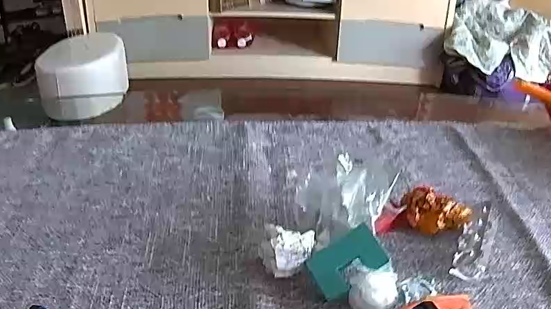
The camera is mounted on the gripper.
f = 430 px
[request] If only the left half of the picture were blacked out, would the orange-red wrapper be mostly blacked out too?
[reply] no
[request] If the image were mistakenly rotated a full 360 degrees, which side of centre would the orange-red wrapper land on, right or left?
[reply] right
